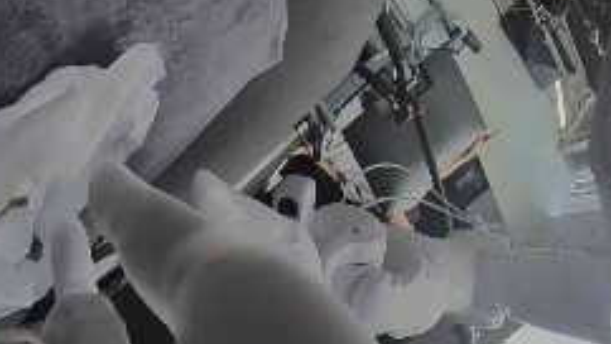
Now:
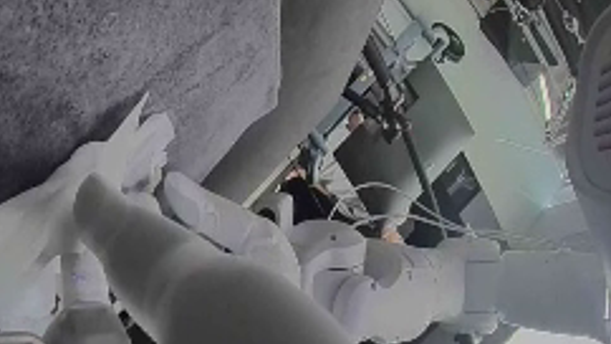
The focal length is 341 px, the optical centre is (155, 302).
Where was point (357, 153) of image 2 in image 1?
[366, 131]
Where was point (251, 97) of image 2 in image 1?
[253, 44]
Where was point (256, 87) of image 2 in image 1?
[258, 33]
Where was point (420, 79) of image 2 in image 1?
[435, 67]
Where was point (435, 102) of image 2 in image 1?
[450, 92]
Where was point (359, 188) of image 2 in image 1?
[367, 170]
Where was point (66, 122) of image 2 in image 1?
[37, 34]
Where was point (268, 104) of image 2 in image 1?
[273, 57]
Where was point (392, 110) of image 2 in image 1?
[405, 90]
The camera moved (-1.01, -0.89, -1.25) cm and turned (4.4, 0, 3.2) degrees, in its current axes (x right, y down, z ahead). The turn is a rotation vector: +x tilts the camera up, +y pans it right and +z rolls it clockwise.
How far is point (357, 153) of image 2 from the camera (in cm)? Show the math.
Same point in image 1: (366, 131)
Lens distortion: too large to triangulate
Depth ≈ 108.4 cm
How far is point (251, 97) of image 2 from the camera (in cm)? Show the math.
Same point in image 1: (253, 44)
Lens distortion: too large to triangulate
Depth ≈ 21.3 cm
